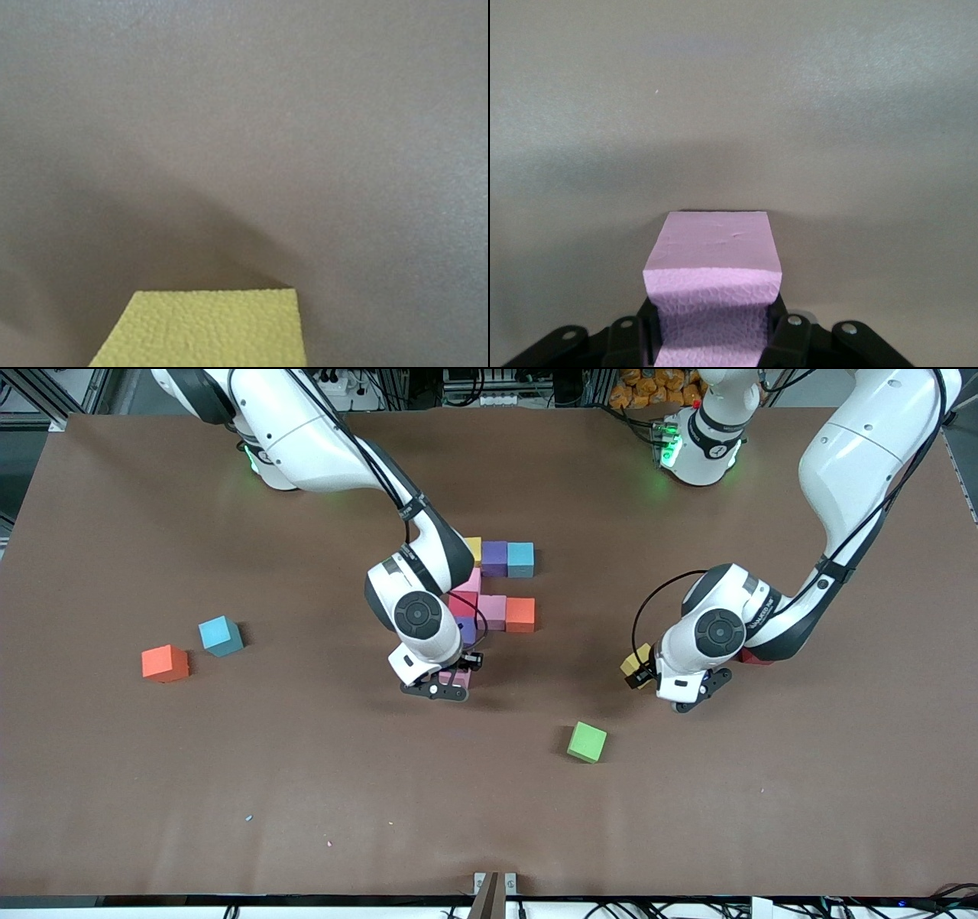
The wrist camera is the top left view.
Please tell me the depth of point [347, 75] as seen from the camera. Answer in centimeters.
The camera is 16.4 cm from point [347, 75].
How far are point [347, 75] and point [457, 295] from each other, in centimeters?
My estimate is 8.7 cm.
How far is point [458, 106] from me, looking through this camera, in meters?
Roughly 0.164 m from the viewpoint.
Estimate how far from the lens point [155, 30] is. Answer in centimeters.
Close to 16.4 cm.
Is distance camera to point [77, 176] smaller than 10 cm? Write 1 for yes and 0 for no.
0
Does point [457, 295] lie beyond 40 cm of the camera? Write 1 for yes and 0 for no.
0
